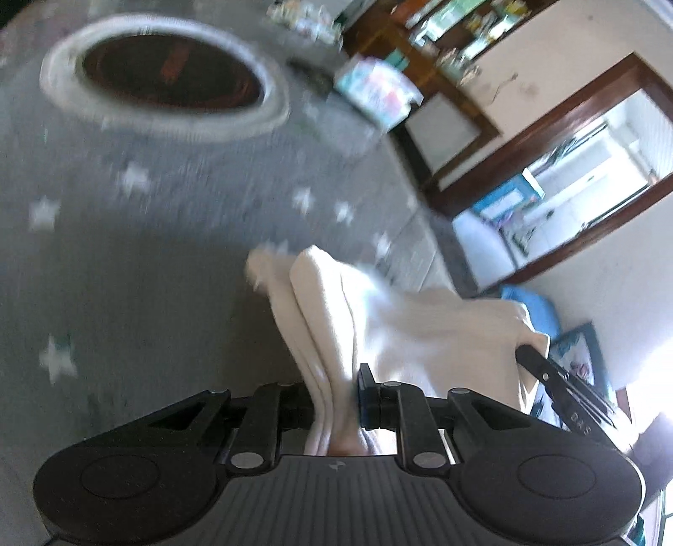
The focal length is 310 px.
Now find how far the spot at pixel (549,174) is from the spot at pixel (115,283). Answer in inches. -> 159.0 inches.
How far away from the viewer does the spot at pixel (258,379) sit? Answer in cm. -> 16.5 centimetres.
